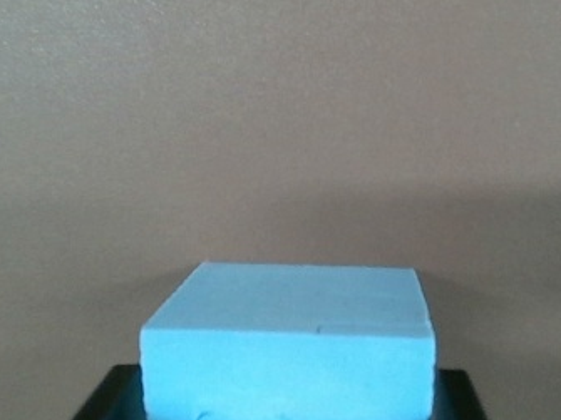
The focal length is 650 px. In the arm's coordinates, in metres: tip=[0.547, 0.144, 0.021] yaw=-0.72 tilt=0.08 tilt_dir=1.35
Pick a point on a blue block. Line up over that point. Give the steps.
Blue block: pixel (287, 384)
Spot straight below the gripper: (294, 395)
Gap right in the picture ~ 0.002 m
Gap up in the picture ~ 0.015 m
Picture right, in the arm's axes = (cos(yaw), sin(yaw)) = (cos(-0.72), sin(-0.72)) = (0.752, -0.659)
Picture up, in the arm's axes = (-sin(yaw), cos(yaw)) = (0.659, 0.752)
Move = gap right * picture right + gap up * picture up = 0.002 * (0.752, -0.659) + 0.015 * (0.659, 0.752) = (0.011, 0.010) m
Target = tip + move = (0.547, 0.144) + (0.011, 0.010) = (0.558, 0.154) m
Distance to move = sqrt(0.011**2 + 0.010**2) = 0.015 m
Already lined up (within 0.02 m)? 0.015 < 0.02, so yes
